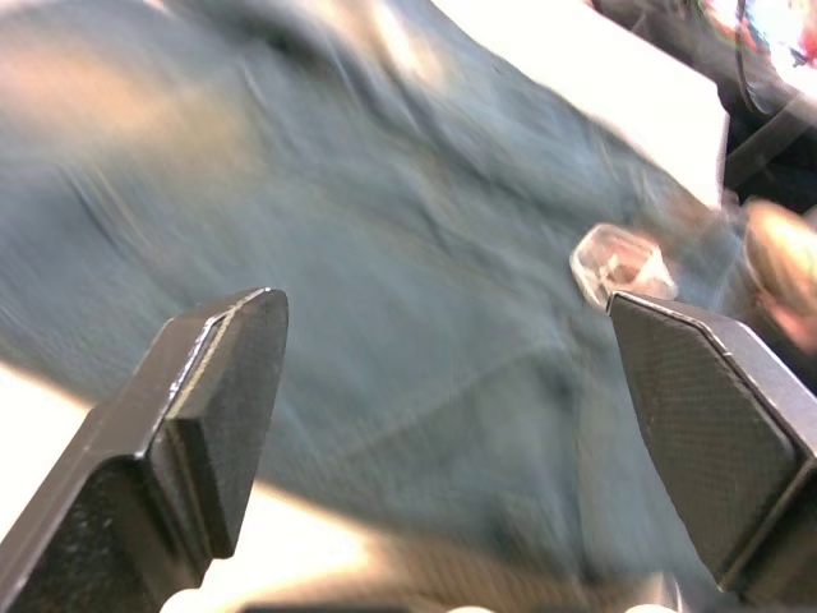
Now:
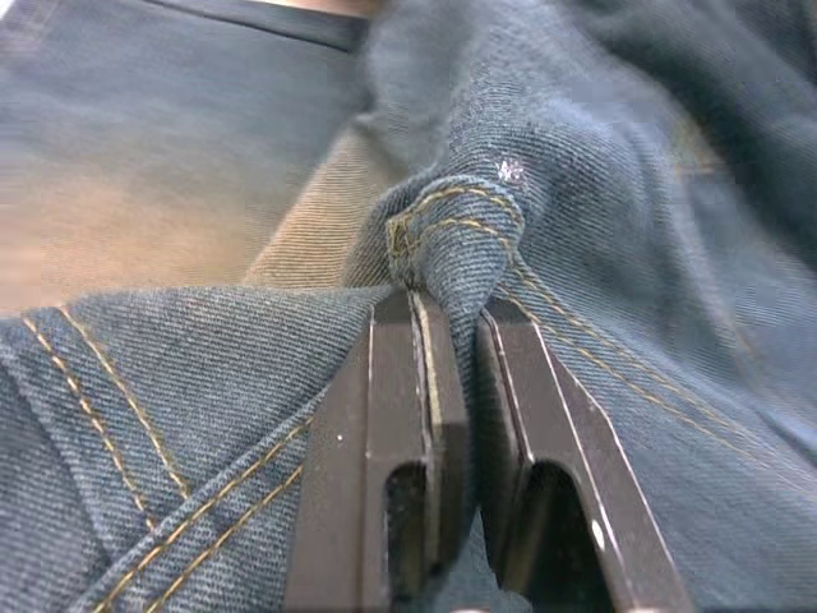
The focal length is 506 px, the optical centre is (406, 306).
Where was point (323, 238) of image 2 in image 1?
[236, 166]
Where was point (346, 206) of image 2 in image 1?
[249, 157]
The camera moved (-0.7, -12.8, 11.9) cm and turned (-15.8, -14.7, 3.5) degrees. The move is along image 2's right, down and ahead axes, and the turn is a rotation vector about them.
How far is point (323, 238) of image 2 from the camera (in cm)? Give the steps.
In image 1: (236, 166)
Lens distortion: small
Without the rotation = (236, 166) rotated by (15.8, 14.7, -3.5) degrees = (348, 20)
Parallax in y = 20 - 238 = -218 px
Pixels from centre = 20 - 306 = -286 px
Depth = (focal length * move down - pixels from centre * move ahead) / parallax = (506 * (-12.8) - (-286) * 11.9) / (-218) = (-6476.8 - (-3403.4)) / (-218) = -3073.4 / (-218) = 14.1 cm
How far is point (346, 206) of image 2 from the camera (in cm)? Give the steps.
In image 1: (249, 157)
Lens distortion: small
Without the rotation = (249, 157) rotated by (15.8, 14.7, -3.5) degrees = (360, 7)
Parallax in y = 7 - 206 = -199 px
Pixels from centre = 7 - 306 = -299 px
Depth = (focal length * move down - pixels from centre * move ahead) / parallax = (506 * (-12.8) - (-299) * 11.9) / (-199) = (-6476.8 - (-3558.1)) / (-199) = -2918.7 / (-199) = 14.7 cm
